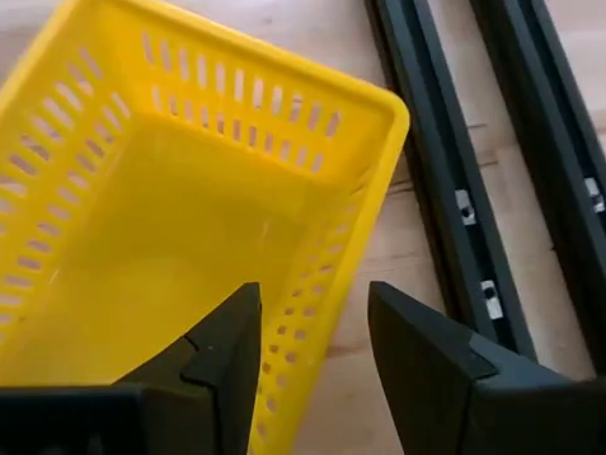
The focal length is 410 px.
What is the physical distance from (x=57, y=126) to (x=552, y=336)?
0.710ft

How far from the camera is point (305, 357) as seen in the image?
10.9 cm

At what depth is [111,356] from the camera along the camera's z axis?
159 mm

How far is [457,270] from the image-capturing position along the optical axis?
17.4 cm

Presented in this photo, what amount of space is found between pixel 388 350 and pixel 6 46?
0.219 m

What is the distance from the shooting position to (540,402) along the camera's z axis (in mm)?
47

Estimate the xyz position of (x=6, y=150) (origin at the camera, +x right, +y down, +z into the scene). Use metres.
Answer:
(-0.092, -0.024, 0.123)

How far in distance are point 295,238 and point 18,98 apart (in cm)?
11.2

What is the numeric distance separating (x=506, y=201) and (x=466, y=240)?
1.53 inches

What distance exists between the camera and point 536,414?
48 mm

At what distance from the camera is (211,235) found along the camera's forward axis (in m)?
0.177

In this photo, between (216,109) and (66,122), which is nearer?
(66,122)

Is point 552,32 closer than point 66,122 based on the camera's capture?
No

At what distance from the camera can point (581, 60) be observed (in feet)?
0.733

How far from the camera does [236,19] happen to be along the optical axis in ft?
0.690

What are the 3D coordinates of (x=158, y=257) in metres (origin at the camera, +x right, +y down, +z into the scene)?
(-0.061, 0.013, 0.172)

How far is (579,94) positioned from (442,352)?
0.199 metres

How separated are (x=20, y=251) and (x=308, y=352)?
11.5cm

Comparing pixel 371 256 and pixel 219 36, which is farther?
pixel 371 256

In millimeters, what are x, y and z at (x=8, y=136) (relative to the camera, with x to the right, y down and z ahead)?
(-91, -28, 122)

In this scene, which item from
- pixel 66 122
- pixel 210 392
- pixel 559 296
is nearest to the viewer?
pixel 210 392

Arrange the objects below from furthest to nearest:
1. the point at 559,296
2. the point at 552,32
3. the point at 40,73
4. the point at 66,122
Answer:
the point at 552,32 > the point at 559,296 > the point at 66,122 > the point at 40,73

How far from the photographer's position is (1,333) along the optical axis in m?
0.151
